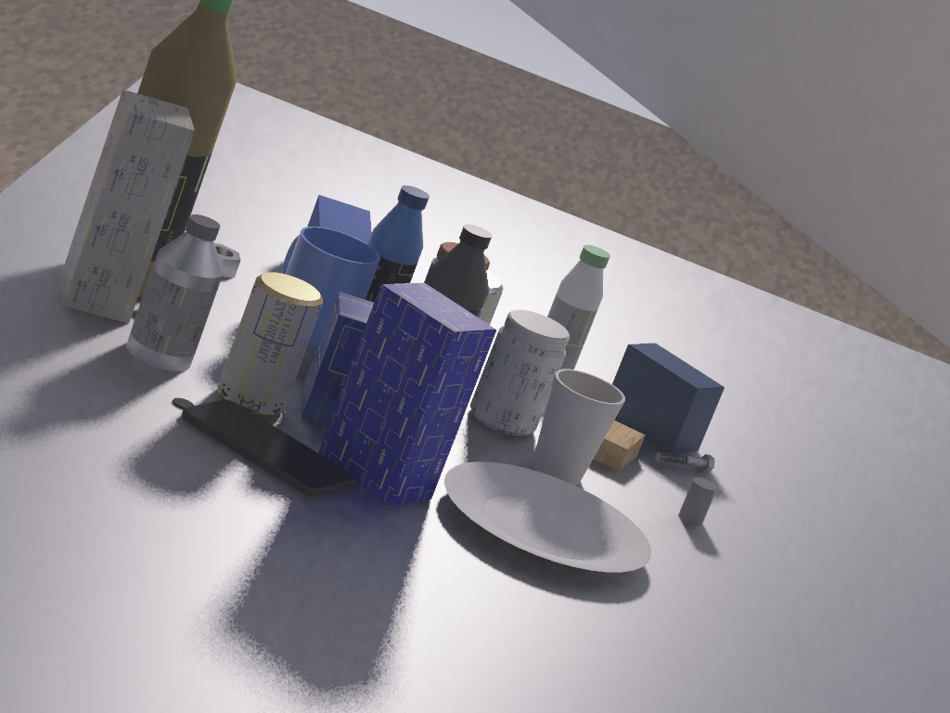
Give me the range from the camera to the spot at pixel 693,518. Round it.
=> About 3.1 m
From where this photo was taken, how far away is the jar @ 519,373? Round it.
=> About 3.1 m
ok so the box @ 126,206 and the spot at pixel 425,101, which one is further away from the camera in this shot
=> The spot at pixel 425,101
